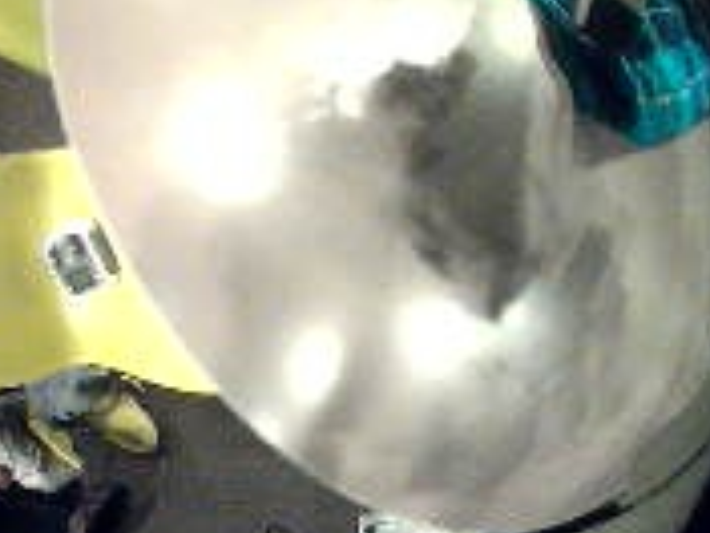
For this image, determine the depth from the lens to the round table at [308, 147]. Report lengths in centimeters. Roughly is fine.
That's 12 centimeters.
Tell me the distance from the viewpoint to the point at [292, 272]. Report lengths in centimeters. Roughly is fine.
Looks like 13 centimeters.
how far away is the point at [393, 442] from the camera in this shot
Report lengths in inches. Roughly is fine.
Maybe 6 inches.
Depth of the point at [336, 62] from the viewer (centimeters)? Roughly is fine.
About 11 centimeters.
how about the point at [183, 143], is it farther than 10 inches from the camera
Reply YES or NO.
NO
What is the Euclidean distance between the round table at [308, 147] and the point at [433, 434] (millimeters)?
approx 158 millimeters
